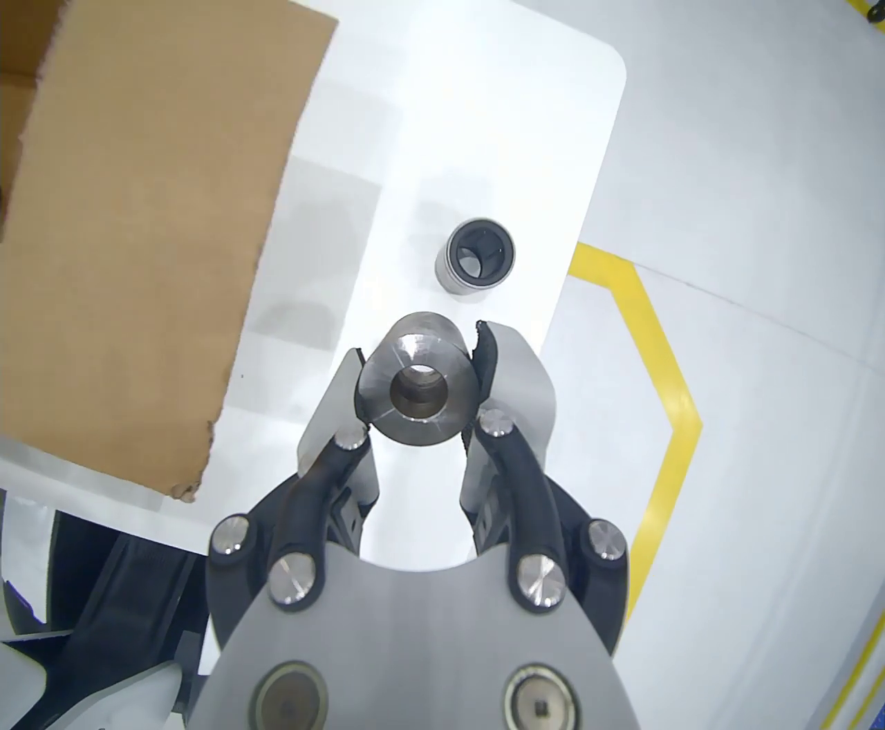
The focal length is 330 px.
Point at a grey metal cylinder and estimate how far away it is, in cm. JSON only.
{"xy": [420, 382], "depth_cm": 11.2}
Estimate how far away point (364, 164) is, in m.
0.294
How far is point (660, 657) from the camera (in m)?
1.023
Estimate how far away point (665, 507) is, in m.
1.000
